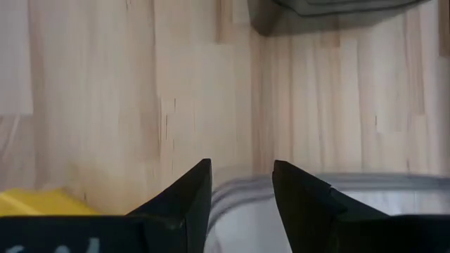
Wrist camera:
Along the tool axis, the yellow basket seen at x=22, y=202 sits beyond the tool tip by 0.070 m.
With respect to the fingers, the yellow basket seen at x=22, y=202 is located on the left.
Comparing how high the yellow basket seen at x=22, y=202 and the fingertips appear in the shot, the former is lower.
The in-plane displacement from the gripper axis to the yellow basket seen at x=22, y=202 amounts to 0.191 m to the left and 0.079 m down.
